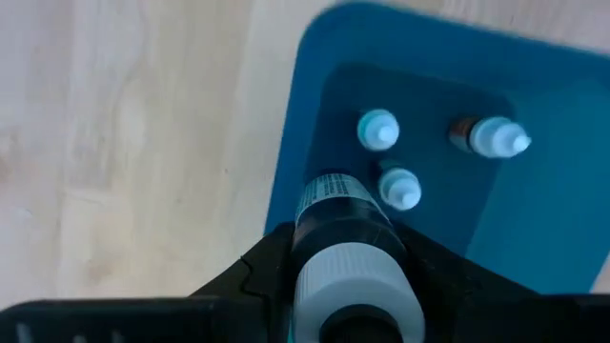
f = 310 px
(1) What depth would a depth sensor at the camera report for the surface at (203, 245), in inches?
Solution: It's 8.2 in away.
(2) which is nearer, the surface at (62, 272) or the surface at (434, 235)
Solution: The nearer one is the surface at (434, 235).
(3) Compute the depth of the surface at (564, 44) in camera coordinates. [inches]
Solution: It's 6.4 in away.
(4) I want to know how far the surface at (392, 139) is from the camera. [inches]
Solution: 6.1 in from the camera.
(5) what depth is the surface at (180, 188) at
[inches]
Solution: 7.8 in or so.
